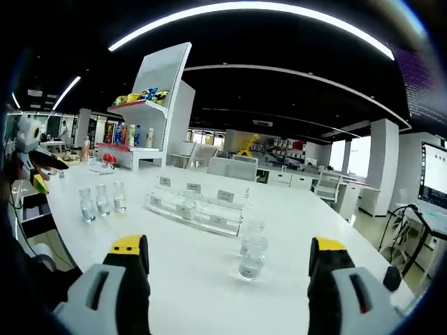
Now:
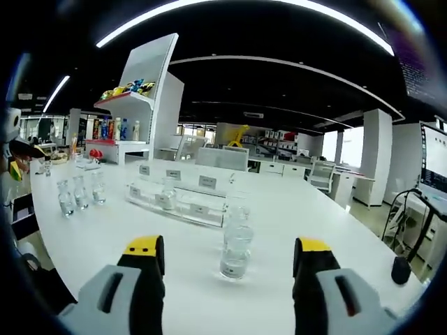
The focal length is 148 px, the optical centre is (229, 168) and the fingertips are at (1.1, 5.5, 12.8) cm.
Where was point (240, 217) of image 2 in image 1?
[257, 229]
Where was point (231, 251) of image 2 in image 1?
[250, 257]
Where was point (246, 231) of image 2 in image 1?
[263, 241]
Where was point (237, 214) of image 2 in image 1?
[255, 227]
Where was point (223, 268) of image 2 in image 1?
[242, 270]
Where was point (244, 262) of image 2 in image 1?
[258, 265]
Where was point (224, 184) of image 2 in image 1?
[241, 198]
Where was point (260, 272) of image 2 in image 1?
[271, 274]
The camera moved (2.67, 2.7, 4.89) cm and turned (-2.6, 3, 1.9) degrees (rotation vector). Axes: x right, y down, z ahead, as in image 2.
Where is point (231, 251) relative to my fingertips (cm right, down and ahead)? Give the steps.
Match in image 1: (250, 257)
Lens distortion: too large to triangulate
Depth ≈ 18.3 cm
Right of the camera ≈ 0.3 cm
Down from the camera ≈ 11.7 cm
From the fingertips = (right, down, depth) - fingertips = (0.3, 11.7, 18.3) - (1.1, 5.5, 12.8) = (-0.8, 6.2, 5.5) cm
Would closing now pinch that exact spot? no
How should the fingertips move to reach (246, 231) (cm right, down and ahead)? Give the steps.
Match in image 1: (263, 241)
Lens distortion: too large to triangulate
Depth ≈ 19.4 cm
Right of the camera ≈ 2.4 cm
Down from the camera ≈ 9.0 cm
From the fingertips = (right, down, depth) - fingertips = (2.4, 9.0, 19.4) - (1.1, 5.5, 12.8) = (1.3, 3.5, 6.6) cm
Would closing now pinch that exact spot? no
